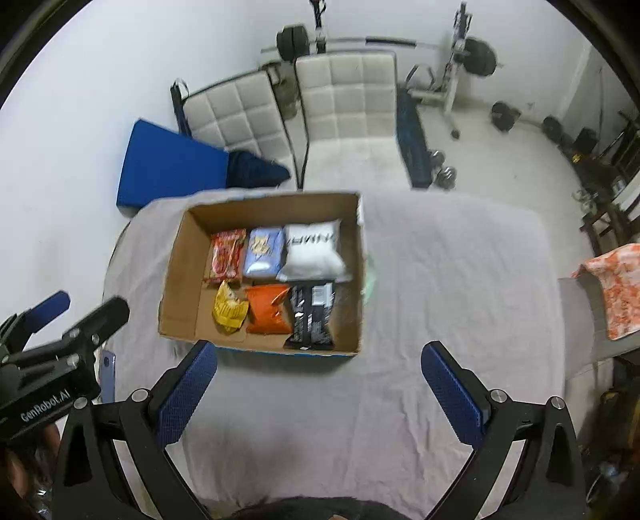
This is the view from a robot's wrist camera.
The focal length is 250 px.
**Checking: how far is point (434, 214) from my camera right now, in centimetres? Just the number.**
45.6

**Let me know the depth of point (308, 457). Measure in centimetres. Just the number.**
33.5

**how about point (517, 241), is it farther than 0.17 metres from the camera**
Yes.

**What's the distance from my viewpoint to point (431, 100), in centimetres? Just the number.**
160.8

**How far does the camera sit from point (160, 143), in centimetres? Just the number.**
60.3

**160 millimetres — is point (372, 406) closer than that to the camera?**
No.

